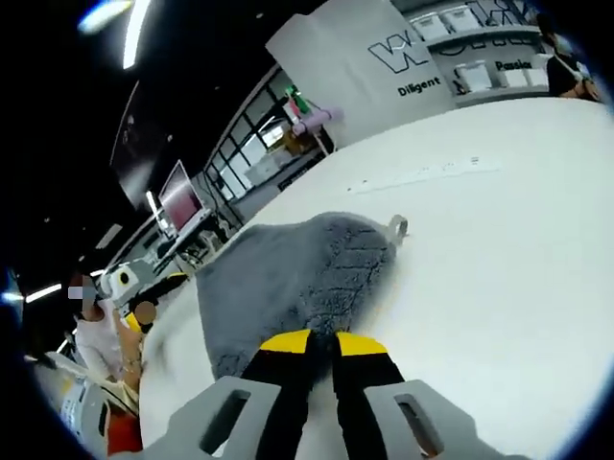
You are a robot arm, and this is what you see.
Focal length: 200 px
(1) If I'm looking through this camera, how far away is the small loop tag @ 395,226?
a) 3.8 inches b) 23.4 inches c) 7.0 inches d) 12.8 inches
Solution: c
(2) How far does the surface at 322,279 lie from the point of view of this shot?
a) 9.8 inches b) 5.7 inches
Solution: b
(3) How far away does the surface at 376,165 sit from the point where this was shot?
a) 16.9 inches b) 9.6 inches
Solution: a
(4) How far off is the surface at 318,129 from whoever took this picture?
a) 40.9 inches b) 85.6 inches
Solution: b
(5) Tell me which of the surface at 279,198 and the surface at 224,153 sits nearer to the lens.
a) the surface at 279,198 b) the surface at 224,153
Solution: a
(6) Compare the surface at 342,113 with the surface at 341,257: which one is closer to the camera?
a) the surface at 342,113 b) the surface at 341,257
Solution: b
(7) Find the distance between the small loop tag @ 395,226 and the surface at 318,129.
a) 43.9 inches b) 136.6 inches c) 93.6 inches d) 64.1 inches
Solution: c
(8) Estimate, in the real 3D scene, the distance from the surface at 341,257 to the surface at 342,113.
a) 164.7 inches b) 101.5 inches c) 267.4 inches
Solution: b
